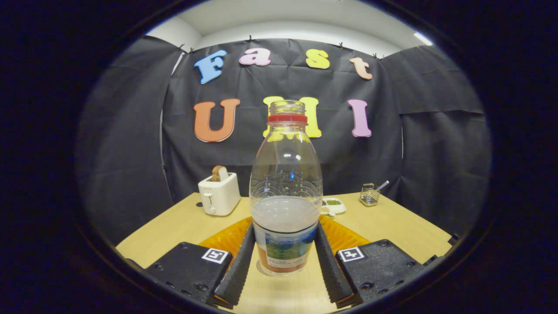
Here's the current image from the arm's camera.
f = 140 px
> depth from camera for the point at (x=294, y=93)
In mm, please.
835 millimetres
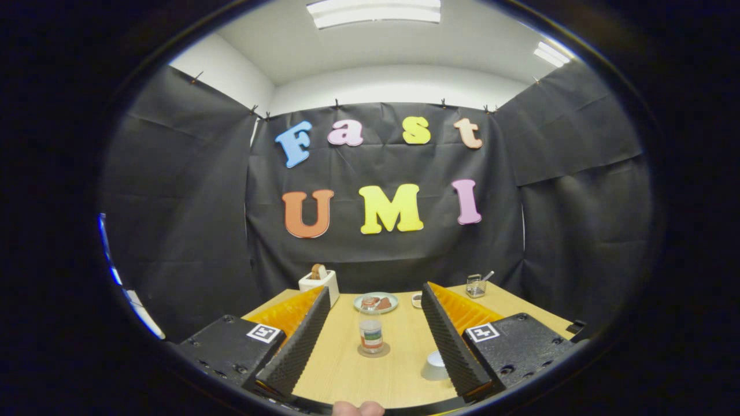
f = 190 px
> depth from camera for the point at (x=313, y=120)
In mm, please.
1211 millimetres
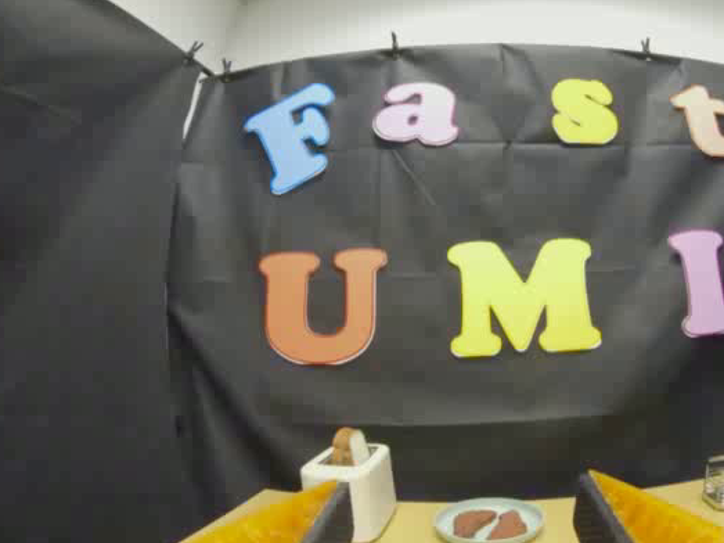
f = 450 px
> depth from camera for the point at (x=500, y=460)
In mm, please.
884 millimetres
